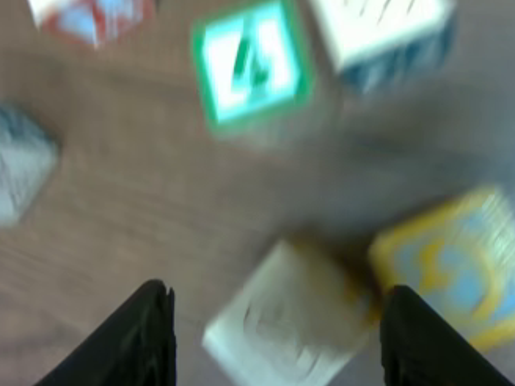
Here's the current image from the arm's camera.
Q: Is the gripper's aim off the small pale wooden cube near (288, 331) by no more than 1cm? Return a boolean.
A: false
